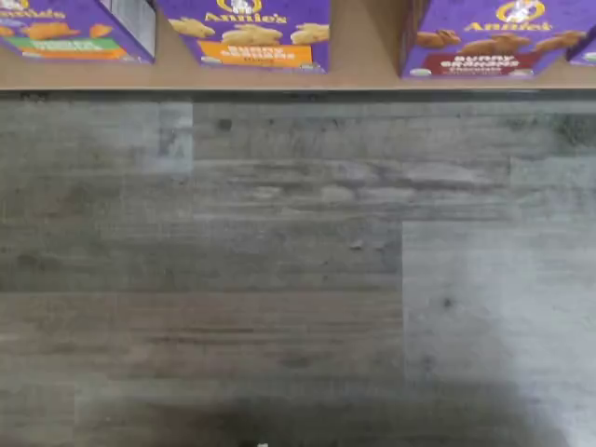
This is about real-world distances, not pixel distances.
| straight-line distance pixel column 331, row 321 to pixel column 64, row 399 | 12.9 inches. |
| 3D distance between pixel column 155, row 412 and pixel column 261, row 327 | 6.2 inches. |
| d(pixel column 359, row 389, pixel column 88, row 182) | 15.9 inches. |
